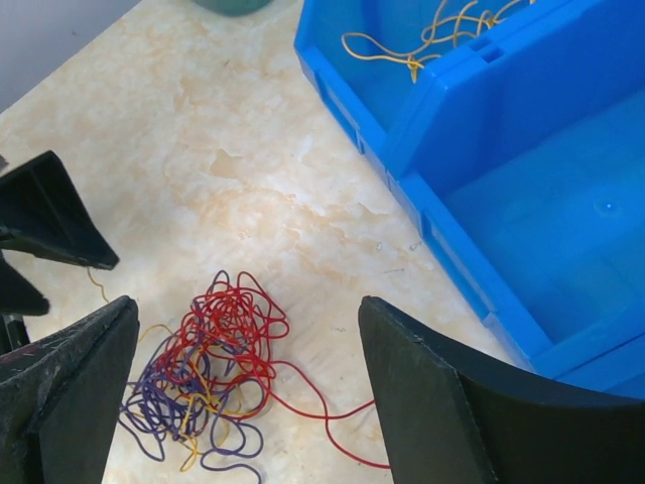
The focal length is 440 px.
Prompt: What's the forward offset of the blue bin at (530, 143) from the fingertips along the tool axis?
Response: Approx. 17.1 centimeters.

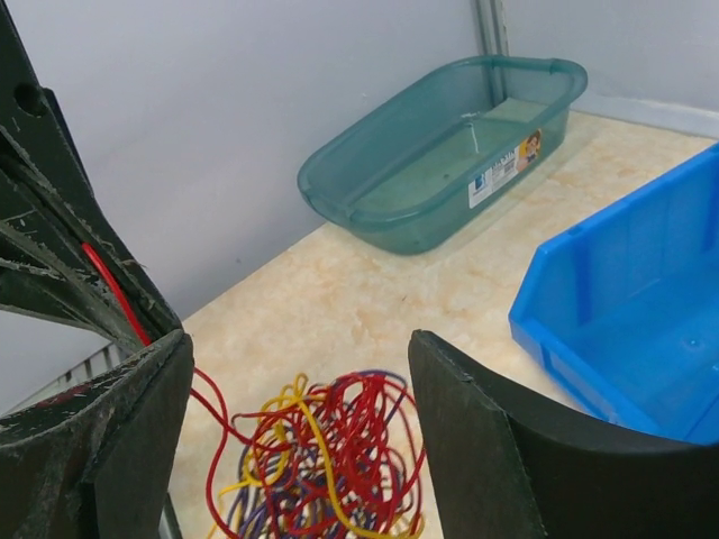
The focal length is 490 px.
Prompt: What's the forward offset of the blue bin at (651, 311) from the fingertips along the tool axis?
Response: Approx. 16.5 centimeters.

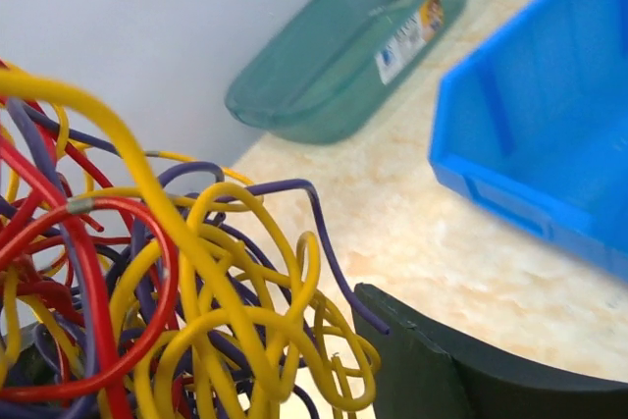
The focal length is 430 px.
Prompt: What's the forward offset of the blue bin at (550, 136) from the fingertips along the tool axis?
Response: Approx. 22.2 centimeters.

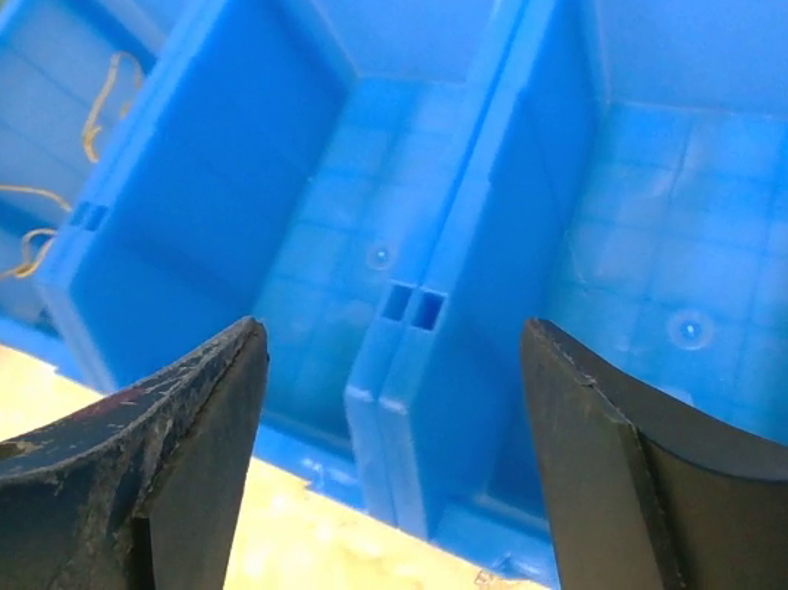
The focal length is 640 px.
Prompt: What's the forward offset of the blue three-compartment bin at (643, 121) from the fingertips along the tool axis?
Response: Approx. 16.9 centimeters.

